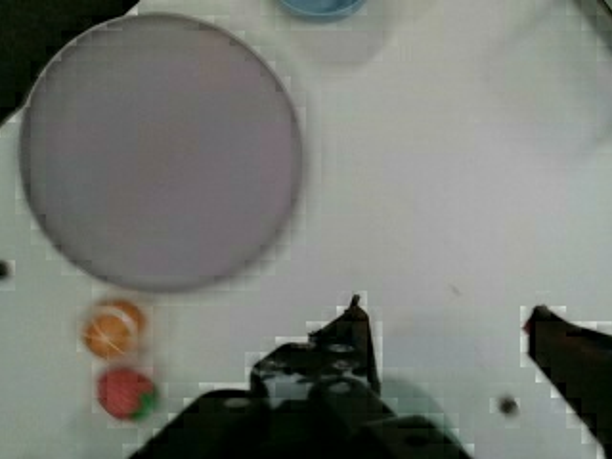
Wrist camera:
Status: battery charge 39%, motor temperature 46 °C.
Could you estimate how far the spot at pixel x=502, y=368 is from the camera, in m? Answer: 0.536 m
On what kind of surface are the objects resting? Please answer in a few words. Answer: A plain, whitish surface
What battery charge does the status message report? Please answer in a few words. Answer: 39%
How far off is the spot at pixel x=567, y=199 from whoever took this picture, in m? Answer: 0.539 m
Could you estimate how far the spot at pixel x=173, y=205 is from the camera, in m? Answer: 0.547 m
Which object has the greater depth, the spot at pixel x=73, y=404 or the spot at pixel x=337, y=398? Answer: The spot at pixel x=73, y=404
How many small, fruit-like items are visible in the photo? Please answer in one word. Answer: Two
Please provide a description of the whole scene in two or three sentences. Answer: A large, round, greyish-lilac plate lies on a pale surface, with an orange item and a red, strawberry-like item with a green part below it. Part of a blue, rounded object is visible at the top edge. Dark gripper parts extend into the view from the bottom and the right.
